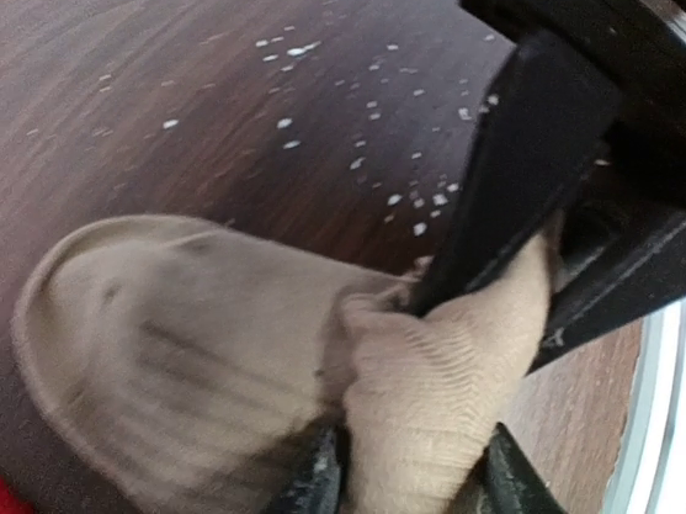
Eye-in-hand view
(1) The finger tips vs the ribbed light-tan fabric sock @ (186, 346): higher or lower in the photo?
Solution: lower
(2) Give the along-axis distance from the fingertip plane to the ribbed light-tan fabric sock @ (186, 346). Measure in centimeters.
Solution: 0.8 centimeters
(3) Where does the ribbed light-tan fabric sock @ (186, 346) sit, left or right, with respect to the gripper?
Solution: left
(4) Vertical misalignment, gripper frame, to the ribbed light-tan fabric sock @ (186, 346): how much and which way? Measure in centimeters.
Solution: 2.1 centimeters up
